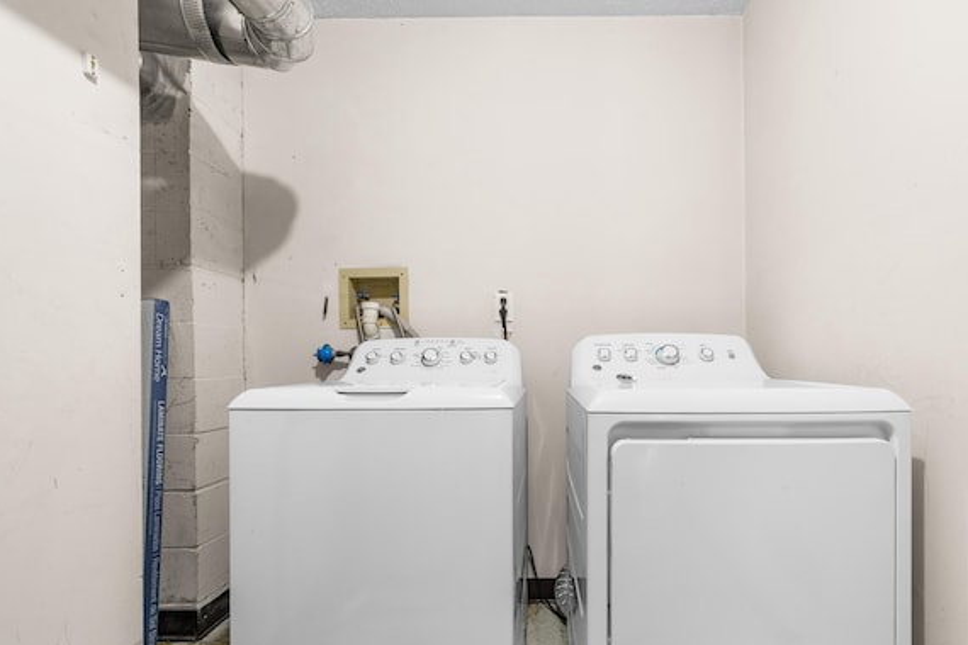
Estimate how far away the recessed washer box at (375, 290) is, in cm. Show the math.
Edges: (338, 297), (408, 297)
Actual size ≈ 25.9 cm
Size in pixels = 408 − 338 = 70 px
Focal length ≈ 460 px
Depth = focal length × actual size ÷ size in pixels = 460 × 25.9 ÷ 70 = 170.2 cm
